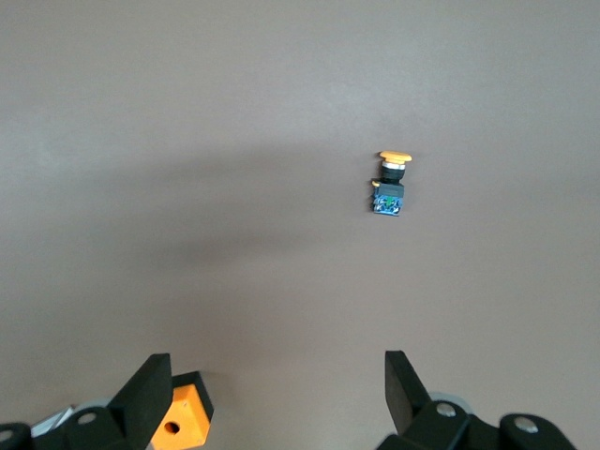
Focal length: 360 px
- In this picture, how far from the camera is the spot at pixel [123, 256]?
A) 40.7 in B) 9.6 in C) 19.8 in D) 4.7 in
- C
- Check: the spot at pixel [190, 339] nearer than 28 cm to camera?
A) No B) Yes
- A
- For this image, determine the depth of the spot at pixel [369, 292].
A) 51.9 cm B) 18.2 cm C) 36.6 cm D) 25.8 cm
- A
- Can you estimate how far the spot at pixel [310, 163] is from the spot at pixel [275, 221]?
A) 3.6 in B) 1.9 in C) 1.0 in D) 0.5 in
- A
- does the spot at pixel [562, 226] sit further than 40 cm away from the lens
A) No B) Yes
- B
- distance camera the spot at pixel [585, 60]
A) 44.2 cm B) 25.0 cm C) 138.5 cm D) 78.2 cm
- A
